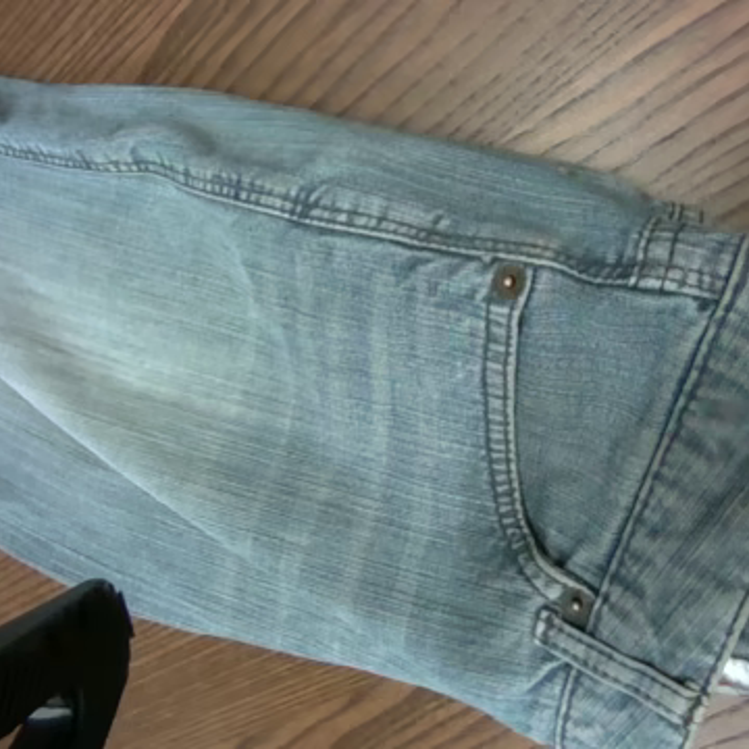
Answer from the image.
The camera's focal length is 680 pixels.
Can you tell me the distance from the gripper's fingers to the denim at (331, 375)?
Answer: Looks like 7.4 inches.
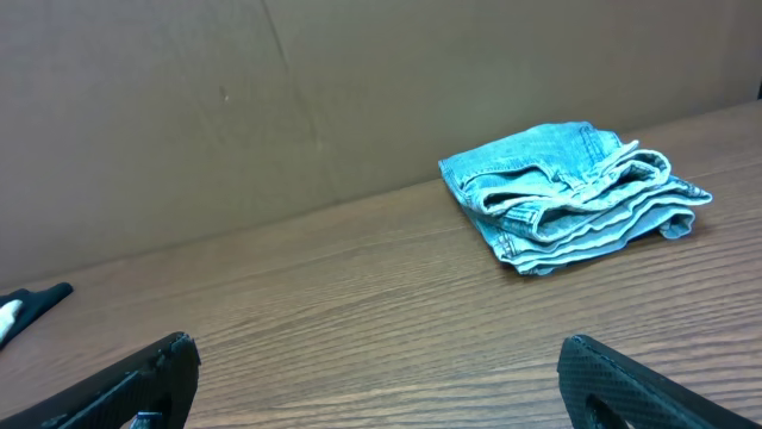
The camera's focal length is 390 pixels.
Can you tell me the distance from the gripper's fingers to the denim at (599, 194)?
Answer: Looks like 13.8 inches.
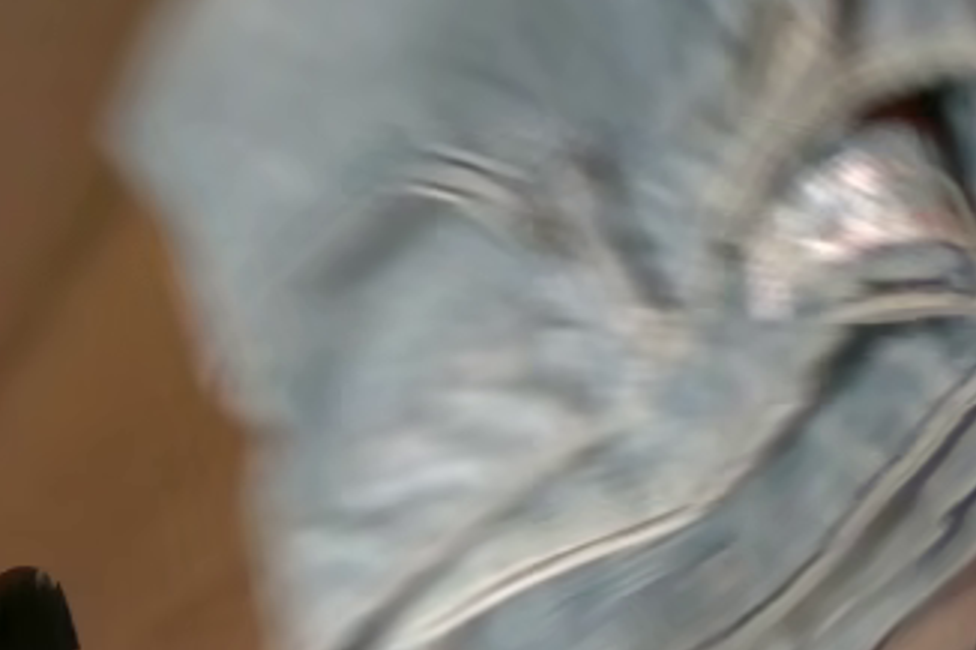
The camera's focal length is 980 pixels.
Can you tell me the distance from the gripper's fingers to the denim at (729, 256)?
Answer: Looks like 3.6 inches.
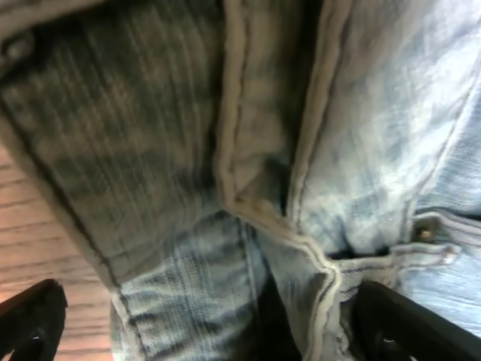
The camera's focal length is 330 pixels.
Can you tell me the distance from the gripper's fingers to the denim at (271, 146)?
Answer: Looks like 2.0 inches.
